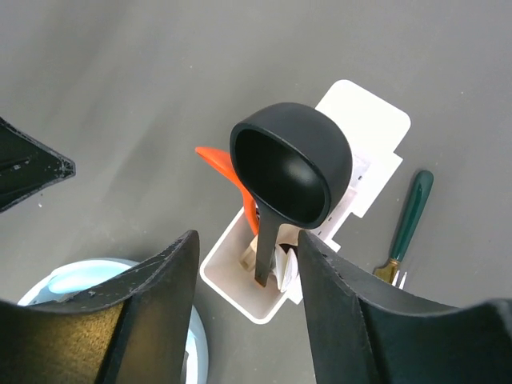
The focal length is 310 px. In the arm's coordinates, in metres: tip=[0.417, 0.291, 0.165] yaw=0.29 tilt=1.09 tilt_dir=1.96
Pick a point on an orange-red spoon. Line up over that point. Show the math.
Orange-red spoon: at (219, 159)
Going straight down, the gripper lands at: (254, 239)
Error right in the image ~ -0.014 m
Error up in the image ~ 0.038 m
Image right, in the arm's axes = (cos(yaw), sin(yaw)) = (cos(0.29), sin(0.29)) = (0.958, 0.286)
Image up, in the arm's axes = (-sin(yaw), cos(yaw)) = (-0.286, 0.958)
Move = error right * image right + error up * image up = -0.014 * (0.958, 0.286) + 0.038 * (-0.286, 0.958) = (-0.024, 0.032) m
Target = tip + move = (0.417, 0.291) + (-0.024, 0.032) = (0.393, 0.323) m
Distance to move = sqrt((-0.024)**2 + 0.032**2) = 0.040 m
Lined up already (within 0.02 m)? 0.040 >= 0.02, so no
